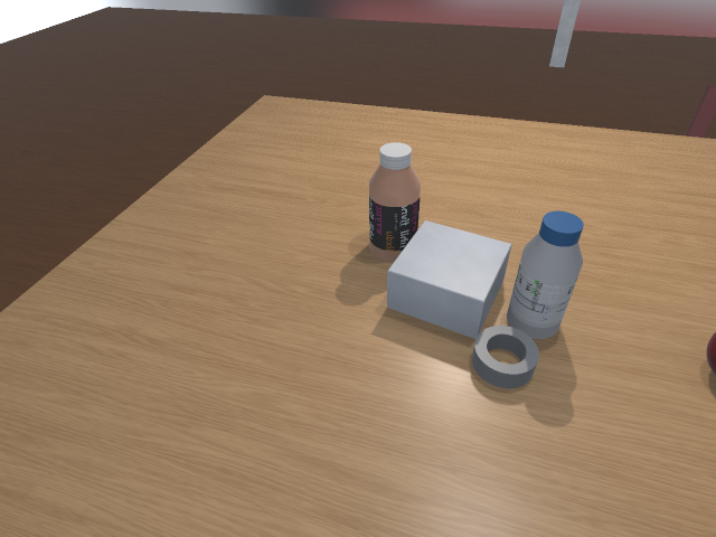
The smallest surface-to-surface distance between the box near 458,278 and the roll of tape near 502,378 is 6 millimeters.
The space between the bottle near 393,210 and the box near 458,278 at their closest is 9 millimeters.
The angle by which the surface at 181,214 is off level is 0 deg.
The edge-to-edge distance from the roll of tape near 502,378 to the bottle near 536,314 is 14 millimeters.
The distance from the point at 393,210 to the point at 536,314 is 164 millimeters.
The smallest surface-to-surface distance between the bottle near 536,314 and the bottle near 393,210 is 118 millimeters.
